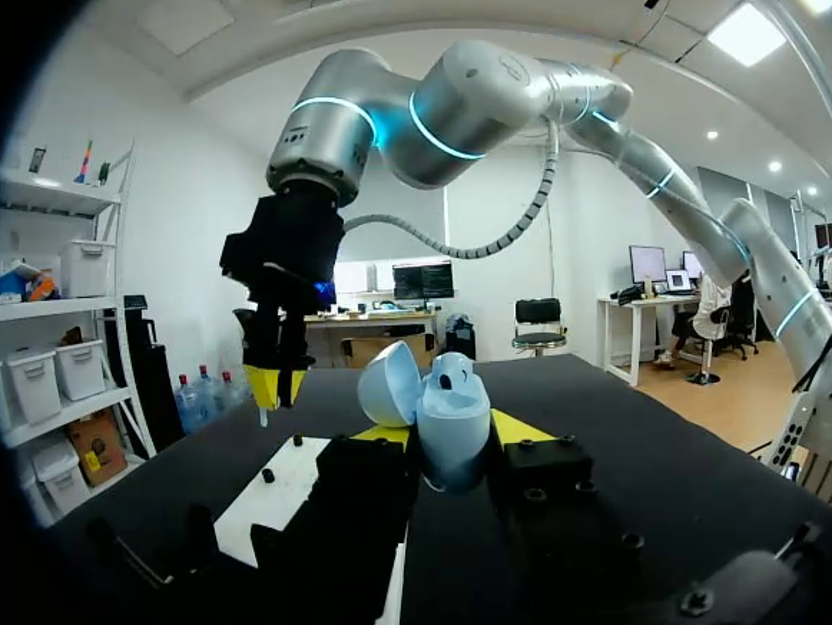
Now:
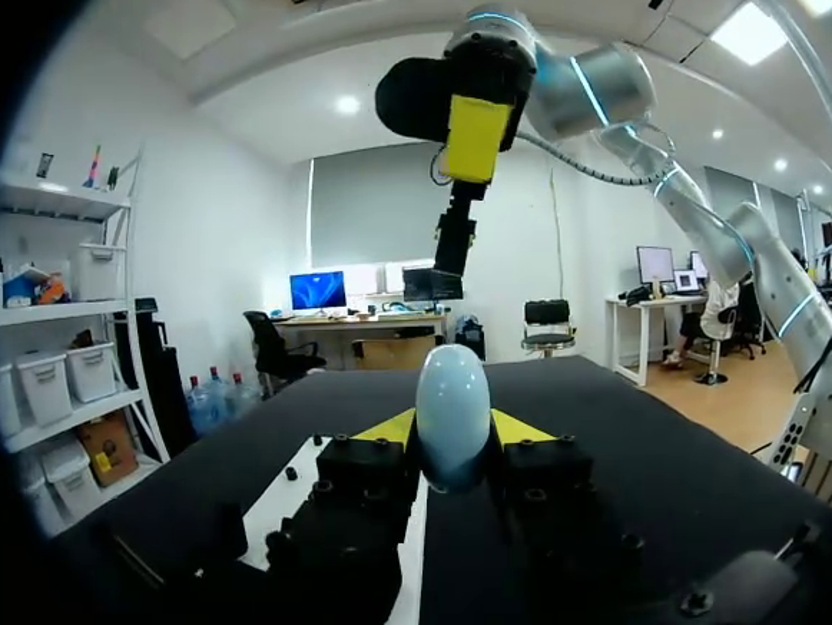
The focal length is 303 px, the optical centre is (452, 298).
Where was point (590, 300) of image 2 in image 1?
[582, 299]
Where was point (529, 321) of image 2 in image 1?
[520, 320]
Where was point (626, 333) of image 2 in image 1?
[617, 332]
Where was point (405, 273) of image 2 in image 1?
[396, 271]
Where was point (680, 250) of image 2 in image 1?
[673, 249]
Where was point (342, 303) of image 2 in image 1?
[333, 301]
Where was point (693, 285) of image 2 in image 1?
[686, 285]
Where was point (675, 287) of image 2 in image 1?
[667, 287]
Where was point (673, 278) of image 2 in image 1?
[666, 278]
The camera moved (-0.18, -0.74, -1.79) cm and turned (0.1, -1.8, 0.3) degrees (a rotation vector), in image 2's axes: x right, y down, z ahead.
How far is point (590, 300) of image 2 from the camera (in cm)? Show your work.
Match in image 1: (582, 299)
Lens distortion: too large to triangulate
Depth by eye: about 264.5 cm
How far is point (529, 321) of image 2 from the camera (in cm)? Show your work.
Match in image 1: (520, 320)
Lens distortion: small
With the camera's turn undone = (520, 320) rotated by (-0.1, 1.8, -0.3) degrees = (530, 320)
Parallax in x = 530 - 529 = 1 px, too small to triangulate
Depth by eye: about 206.8 cm
